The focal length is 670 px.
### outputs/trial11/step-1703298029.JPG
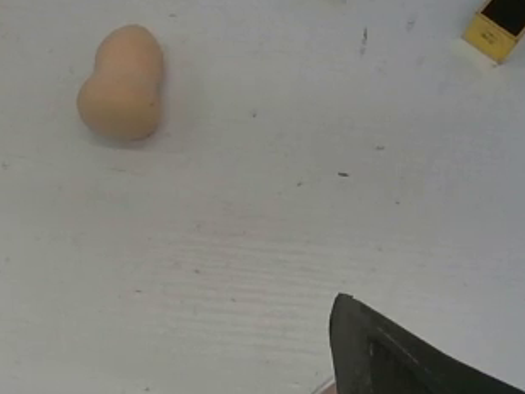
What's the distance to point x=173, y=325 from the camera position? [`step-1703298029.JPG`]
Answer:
Around 30.2 centimetres
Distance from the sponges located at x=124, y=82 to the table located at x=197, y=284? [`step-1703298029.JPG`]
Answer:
Around 9.8 centimetres
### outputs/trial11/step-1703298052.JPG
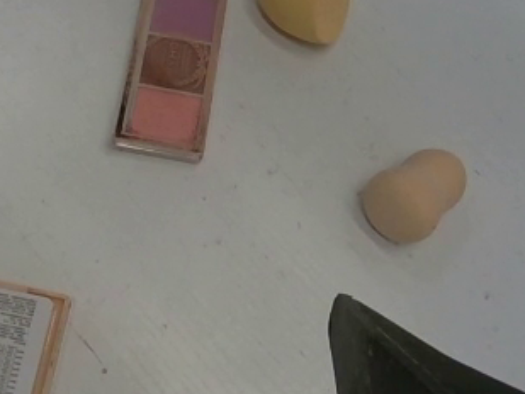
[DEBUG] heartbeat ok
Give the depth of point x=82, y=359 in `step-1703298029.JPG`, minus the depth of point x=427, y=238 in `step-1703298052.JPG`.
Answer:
-5.7 centimetres
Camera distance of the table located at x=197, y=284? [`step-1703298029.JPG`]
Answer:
Around 30.7 centimetres
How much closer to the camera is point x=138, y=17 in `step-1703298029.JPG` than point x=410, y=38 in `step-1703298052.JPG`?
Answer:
5.7 centimetres
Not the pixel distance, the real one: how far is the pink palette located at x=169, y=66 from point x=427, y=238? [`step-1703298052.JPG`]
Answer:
Around 16.1 centimetres
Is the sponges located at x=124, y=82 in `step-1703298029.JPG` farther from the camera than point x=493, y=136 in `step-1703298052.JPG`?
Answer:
No
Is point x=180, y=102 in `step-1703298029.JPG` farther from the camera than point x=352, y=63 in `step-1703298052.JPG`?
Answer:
No
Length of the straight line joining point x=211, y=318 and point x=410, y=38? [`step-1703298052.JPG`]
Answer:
Around 20.3 centimetres
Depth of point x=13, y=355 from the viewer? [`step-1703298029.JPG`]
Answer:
Around 29.7 centimetres
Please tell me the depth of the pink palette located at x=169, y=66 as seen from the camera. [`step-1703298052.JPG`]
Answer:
Around 35.5 centimetres
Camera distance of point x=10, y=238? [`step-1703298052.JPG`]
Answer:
Around 30.7 centimetres
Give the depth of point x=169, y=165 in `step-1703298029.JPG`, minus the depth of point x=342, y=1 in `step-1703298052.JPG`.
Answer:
-5.0 centimetres
